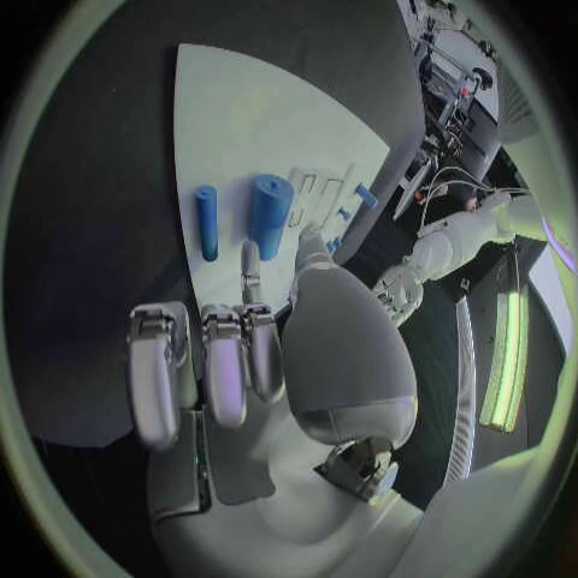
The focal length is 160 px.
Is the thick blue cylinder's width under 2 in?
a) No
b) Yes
b
